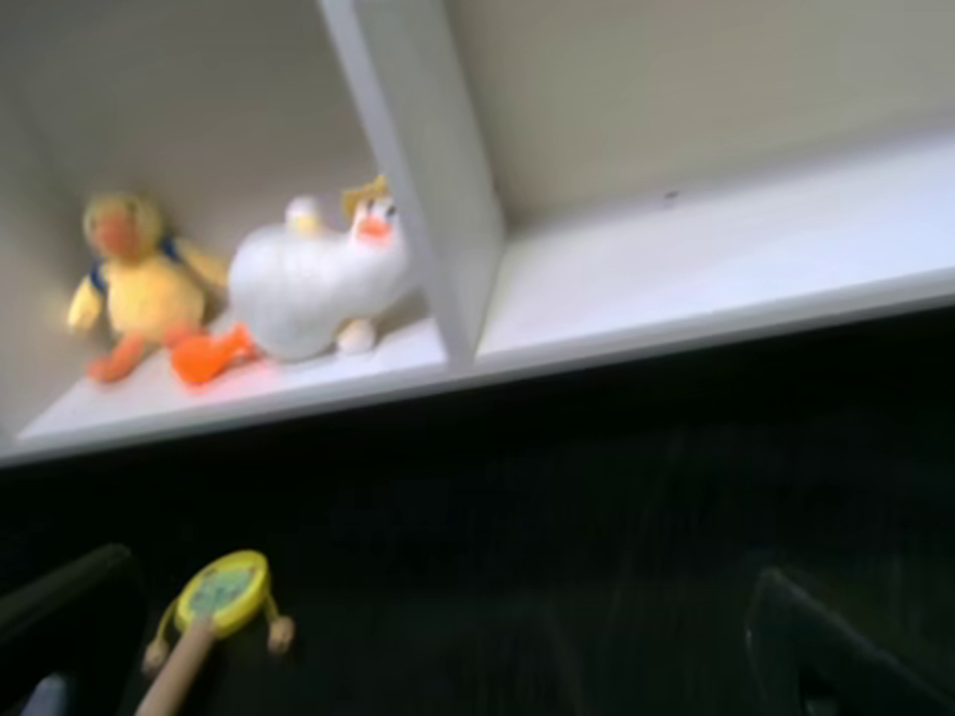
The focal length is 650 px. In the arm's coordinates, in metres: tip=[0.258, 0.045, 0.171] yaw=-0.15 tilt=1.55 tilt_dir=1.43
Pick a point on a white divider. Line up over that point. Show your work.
White divider: pixel (392, 40)
Where the gripper would land: below the image
Gap right in the image ≈ -0.013 m
Gap up in the image ≈ 0.252 m
Image right, in the arm's axes = (cos(yaw), sin(yaw)) = (cos(-0.15), sin(-0.15)) = (0.989, -0.149)
Image up, in the arm's axes = (-sin(yaw), cos(yaw)) = (0.149, 0.989)
Move = gap right * image right + gap up * image up = -0.013 * (0.989, -0.149) + 0.252 * (0.149, 0.989) = (0.025, 0.251) m
Goal = tip + move = (0.258, 0.045) + (0.025, 0.251) = (0.283, 0.296) m
Distance to move = sqrt(0.025^2 + 0.251^2) = 0.252 m
Lined up to begin with (within 0.02 m)? 0.252 >= 0.02, so no
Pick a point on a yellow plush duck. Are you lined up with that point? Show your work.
Yellow plush duck: pixel (154, 275)
Where the gripper would land: below the image
Gap right in the image ≈ -0.232 m
Gap up in the image ≈ 0.343 m
Image right, in the arm's axes = (cos(yaw), sin(yaw)) = (cos(-0.15), sin(-0.15)) = (0.989, -0.149)
Image up, in the arm's axes = (-sin(yaw), cos(yaw)) = (0.149, 0.989)
Move = gap right * image right + gap up * image up = -0.232 * (0.989, -0.149) + 0.343 * (0.149, 0.989) = (-0.178, 0.374) m
Goal = tip + move = (0.258, 0.045) + (-0.178, 0.374) = (0.080, 0.419) m
Distance to move = sqrt((-0.178)^2 + 0.374^2) = 0.414 m
Lined up (within 0.02 m)? 0.414 >= 0.02, so no
